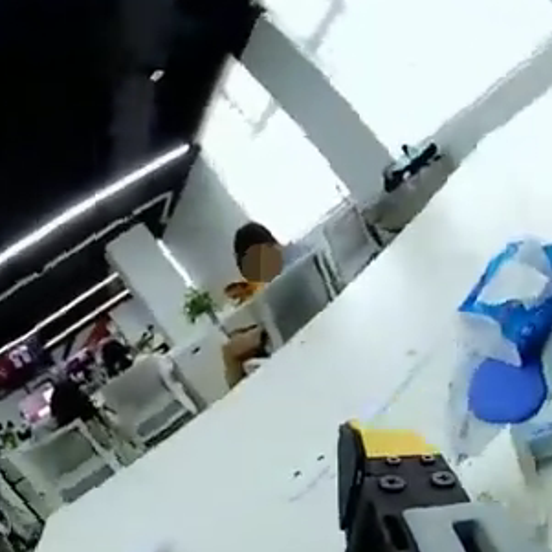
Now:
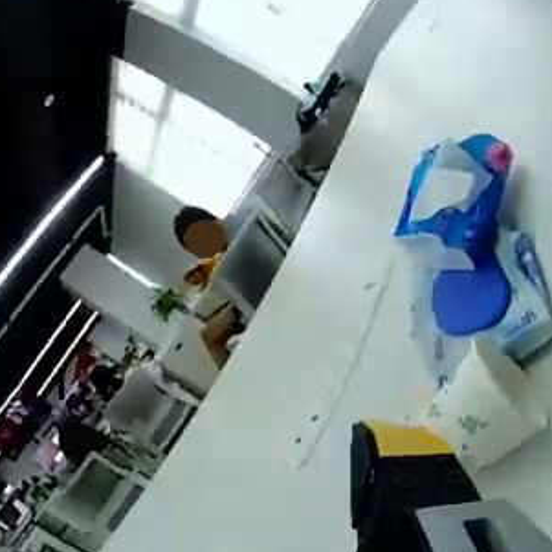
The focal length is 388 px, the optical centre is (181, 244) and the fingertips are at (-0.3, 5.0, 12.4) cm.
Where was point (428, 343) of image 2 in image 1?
[455, 421]
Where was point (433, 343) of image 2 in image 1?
[461, 422]
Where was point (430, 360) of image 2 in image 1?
[453, 436]
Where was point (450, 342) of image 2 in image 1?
[477, 425]
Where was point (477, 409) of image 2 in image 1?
[491, 490]
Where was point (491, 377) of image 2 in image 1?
[508, 466]
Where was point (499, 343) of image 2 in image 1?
[523, 439]
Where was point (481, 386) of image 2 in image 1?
[497, 471]
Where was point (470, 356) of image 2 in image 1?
[493, 443]
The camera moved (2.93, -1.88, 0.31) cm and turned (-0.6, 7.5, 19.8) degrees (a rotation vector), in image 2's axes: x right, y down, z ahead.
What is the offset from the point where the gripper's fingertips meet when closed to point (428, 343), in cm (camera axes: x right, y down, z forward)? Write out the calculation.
In image 1: (455, 421)
Lens distortion: noticeable, but triangulation still works here
Corrected for the turn = (455, 421) rotated by (0.6, -7.5, -19.8) degrees = (423, 316)
Shift in y = 316 - 343 = -27 px
Pixels from centre = 316 - 244 = 72 px
Depth = (focal length · move down - pixels from centre · move ahead) / shift = (388 · (-1.88) - 72 · 0.31) / (-27) = (-729.44 - 22.32) / (-27) = -751.76 / (-27) = 27.8 cm
Right of the camera ≈ 21.3 cm
Down from the camera ≈ 8.6 cm
Offset = (right, down, depth) - fingertips = (21.3, 8.6, 27.8) - (-0.3, 5.0, 12.4) = (21.6, 3.6, 15.4) cm
Is that point where the fingertips would close? no
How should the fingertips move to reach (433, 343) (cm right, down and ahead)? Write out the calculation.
In image 1: (461, 422)
Lens distortion: noticeable, but triangulation still works here
Corrected for the turn = (461, 422) rotated by (0.6, -7.5, -19.8) degrees = (428, 315)
Shift in y = 315 - 343 = -28 px
Pixels from centre = 315 - 244 = 71 px
Depth = (focal length · move down - pixels from centre · move ahead) / shift = (388 · (-1.88) - 71 · 0.31) / (-28) = (-729.44 - 22.01) / (-28) = -751.45 / (-28) = 26.8 cm
Right of the camera ≈ 21.2 cm
Down from the camera ≈ 8.4 cm
Offset = (right, down, depth) - fingertips = (21.2, 8.4, 26.8) - (-0.3, 5.0, 12.4) = (21.5, 3.4, 14.4) cm
Is that point where the fingertips would close? no
